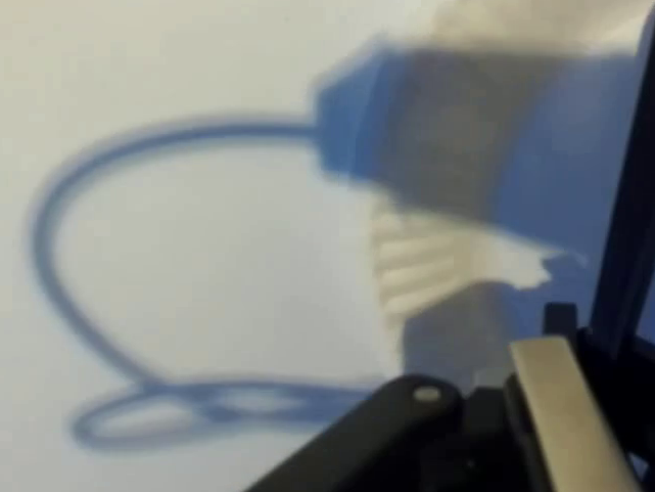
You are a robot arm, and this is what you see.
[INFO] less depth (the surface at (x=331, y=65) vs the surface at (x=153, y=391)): the surface at (x=331, y=65)
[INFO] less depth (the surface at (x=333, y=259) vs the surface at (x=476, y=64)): the surface at (x=476, y=64)
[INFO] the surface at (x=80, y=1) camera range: 218mm
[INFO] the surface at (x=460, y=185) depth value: 215mm
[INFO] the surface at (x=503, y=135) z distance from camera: 209mm
